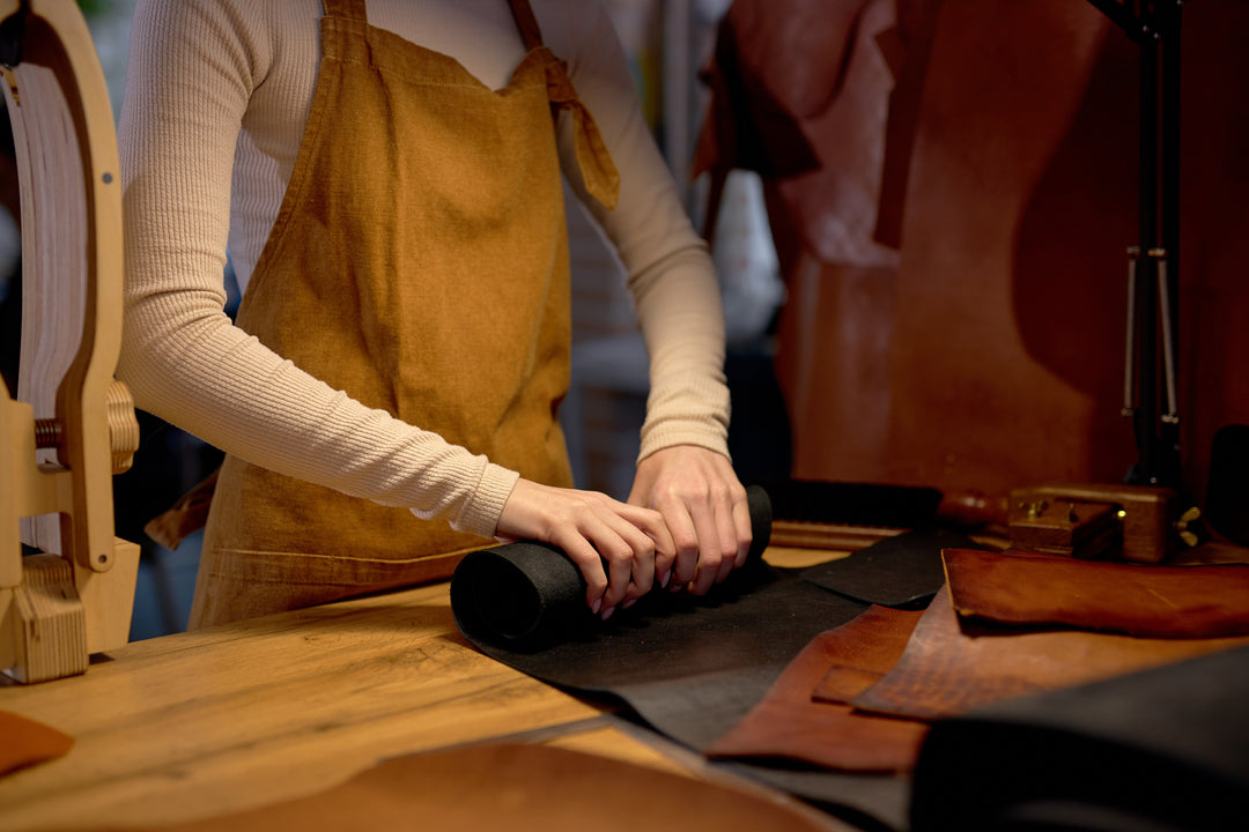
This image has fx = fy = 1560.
the tan leather piece @ column 832, row 719 depth (m): 1.23
lens-to-wooden block @ column 1132, row 514 distance (m): 1.68
the wooden block @ column 1132, row 514 distance from the black leather roll @ column 544, row 587 (m): 0.68
